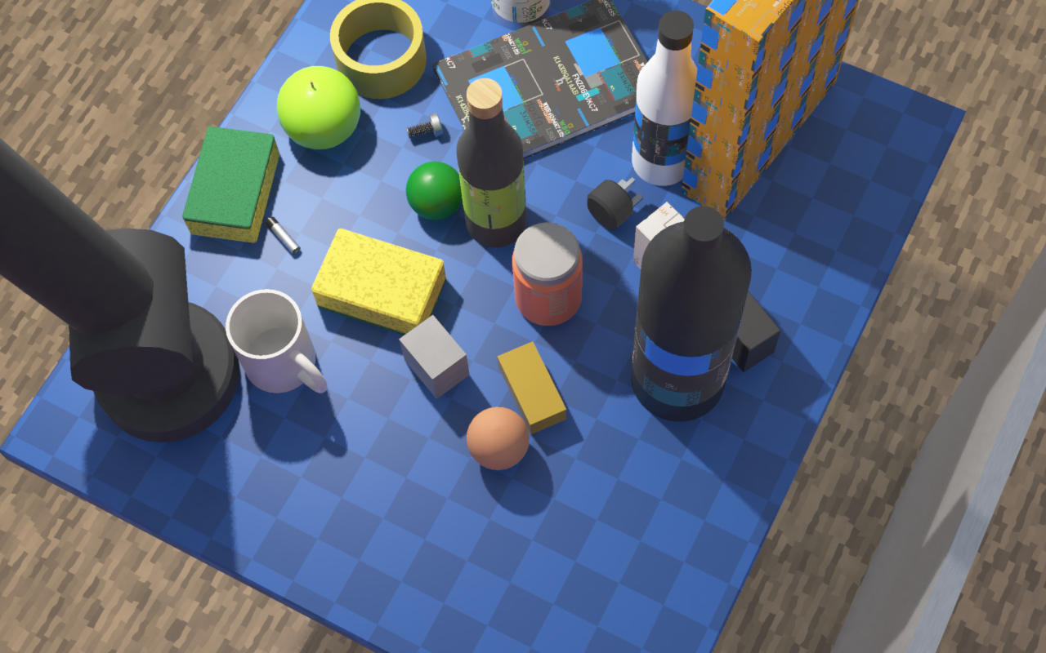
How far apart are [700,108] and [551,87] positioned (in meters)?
0.23

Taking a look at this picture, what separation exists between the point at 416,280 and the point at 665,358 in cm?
27.3

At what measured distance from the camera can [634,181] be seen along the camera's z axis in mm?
1508

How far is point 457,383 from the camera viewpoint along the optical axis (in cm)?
146.0

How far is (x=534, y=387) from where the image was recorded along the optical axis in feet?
4.69

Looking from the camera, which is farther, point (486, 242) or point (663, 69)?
point (486, 242)

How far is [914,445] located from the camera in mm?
2309

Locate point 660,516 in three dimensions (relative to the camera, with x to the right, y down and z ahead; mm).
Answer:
(124, 171, 1405)

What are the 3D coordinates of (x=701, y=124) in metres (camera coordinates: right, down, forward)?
(0.161, -0.182, 1.405)

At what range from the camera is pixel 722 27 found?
4.134 ft

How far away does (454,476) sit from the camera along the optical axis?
4.676 feet

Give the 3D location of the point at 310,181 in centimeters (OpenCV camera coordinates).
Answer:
(-21.2, -14.4, 155.4)

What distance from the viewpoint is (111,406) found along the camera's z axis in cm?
142.5

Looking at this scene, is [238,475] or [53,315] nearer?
[238,475]

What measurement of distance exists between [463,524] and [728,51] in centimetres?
47.9

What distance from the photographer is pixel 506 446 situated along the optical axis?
138.2cm

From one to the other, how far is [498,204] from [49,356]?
3.971ft

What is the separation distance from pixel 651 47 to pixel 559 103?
4.77 inches

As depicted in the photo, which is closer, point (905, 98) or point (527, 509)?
point (527, 509)

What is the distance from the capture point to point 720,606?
137.0 centimetres

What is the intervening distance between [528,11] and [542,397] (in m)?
0.42

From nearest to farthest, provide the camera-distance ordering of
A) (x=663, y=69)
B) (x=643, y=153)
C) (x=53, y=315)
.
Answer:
(x=663, y=69) → (x=643, y=153) → (x=53, y=315)

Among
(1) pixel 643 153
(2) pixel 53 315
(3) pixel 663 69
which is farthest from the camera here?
(2) pixel 53 315
